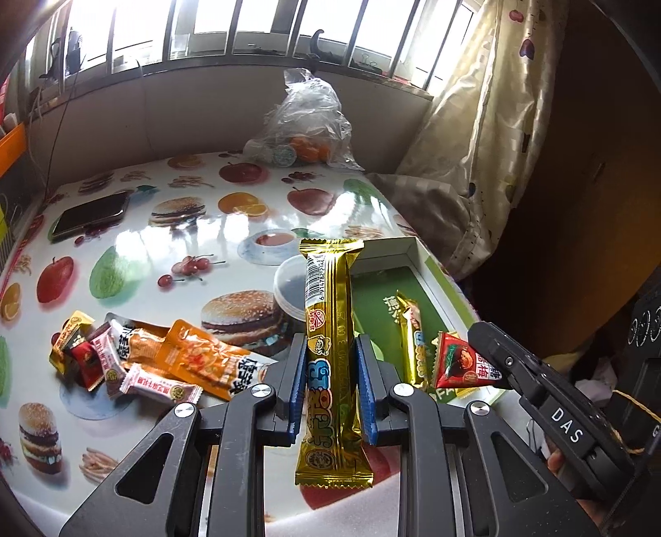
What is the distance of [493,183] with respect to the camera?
53.7 centimetres

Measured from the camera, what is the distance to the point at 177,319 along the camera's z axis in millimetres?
228

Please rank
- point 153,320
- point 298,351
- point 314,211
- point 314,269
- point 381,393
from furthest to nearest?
point 314,211
point 153,320
point 314,269
point 298,351
point 381,393

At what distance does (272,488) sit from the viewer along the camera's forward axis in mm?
153

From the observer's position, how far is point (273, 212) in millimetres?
368

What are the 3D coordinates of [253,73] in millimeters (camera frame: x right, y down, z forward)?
(-161, -436, 396)

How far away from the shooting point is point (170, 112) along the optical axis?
0.377 metres

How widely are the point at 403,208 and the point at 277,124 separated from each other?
0.397 metres

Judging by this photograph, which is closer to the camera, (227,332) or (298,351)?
(298,351)

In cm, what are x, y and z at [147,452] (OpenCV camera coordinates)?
(-5.1, 5.0, 4.5)

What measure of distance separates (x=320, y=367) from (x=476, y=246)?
2.178 ft

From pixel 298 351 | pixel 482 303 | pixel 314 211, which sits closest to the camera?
pixel 298 351

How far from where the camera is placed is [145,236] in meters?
0.282

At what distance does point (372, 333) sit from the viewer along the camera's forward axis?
0.270 m

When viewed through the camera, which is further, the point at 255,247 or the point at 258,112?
the point at 258,112

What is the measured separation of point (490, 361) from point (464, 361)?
0.019 m

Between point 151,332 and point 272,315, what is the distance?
5.11 inches

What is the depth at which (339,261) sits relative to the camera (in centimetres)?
12.8

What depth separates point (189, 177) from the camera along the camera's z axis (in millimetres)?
390

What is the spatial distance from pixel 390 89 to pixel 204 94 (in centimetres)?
46.7

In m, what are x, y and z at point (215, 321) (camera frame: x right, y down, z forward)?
(-0.116, 0.045, 0.239)

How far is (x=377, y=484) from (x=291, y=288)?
0.634 ft

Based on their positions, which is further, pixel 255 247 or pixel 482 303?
pixel 482 303
